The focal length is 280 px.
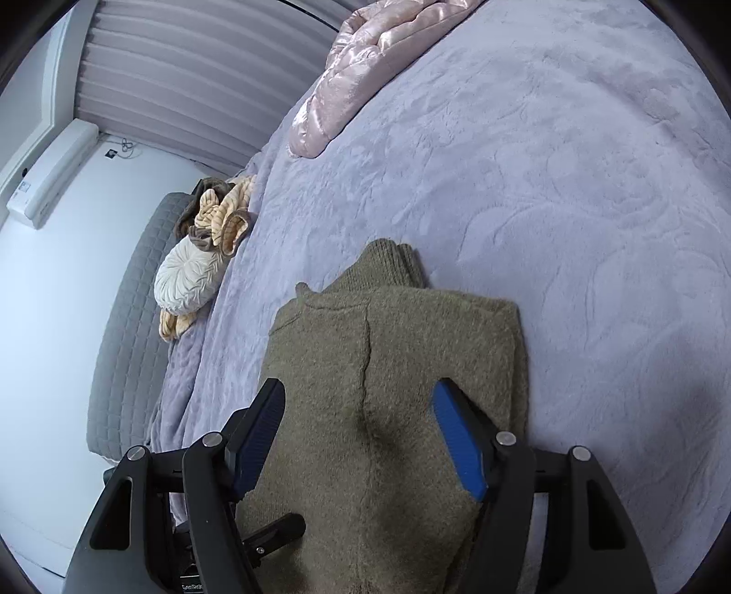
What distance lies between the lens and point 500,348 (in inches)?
4.00

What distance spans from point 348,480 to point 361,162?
27.5cm

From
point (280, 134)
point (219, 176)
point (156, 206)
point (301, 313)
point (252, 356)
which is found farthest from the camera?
point (219, 176)

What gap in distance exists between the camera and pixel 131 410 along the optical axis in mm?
958

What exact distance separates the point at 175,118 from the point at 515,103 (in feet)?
7.059

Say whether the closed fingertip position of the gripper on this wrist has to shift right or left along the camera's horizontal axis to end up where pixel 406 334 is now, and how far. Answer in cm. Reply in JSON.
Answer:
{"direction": "right", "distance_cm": 2.2}

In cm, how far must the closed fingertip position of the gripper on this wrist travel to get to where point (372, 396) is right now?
0.9

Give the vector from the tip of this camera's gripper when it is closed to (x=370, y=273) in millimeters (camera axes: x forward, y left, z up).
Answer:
(35, -6, 60)

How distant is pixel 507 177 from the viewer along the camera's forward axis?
0.413 feet

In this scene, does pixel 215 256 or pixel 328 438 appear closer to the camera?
pixel 328 438

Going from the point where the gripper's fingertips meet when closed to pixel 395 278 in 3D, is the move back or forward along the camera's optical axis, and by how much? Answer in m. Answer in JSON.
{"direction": "forward", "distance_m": 0.023}

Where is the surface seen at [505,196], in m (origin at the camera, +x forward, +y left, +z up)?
(0.126, -0.078, 0.062)

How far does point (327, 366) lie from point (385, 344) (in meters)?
0.048

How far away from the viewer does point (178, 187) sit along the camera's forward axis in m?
1.655

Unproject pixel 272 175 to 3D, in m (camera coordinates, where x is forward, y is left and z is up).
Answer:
(0.715, 0.247, 0.394)

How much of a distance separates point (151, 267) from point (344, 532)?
162.9cm

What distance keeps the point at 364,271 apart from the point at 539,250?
10.0 cm

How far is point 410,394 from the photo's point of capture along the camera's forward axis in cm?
12.3

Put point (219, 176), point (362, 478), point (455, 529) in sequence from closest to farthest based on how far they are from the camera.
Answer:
point (455, 529) < point (362, 478) < point (219, 176)

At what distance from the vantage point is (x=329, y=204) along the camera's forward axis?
0.971 ft

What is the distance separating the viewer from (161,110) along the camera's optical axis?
1181 millimetres

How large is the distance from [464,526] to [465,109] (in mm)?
252

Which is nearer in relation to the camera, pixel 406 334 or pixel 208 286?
pixel 406 334

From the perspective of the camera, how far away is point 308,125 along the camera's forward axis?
43.2 cm

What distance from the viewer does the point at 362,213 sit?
0.755ft

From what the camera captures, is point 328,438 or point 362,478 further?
point 328,438

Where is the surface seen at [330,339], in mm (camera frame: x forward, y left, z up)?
(174, 17, -16)
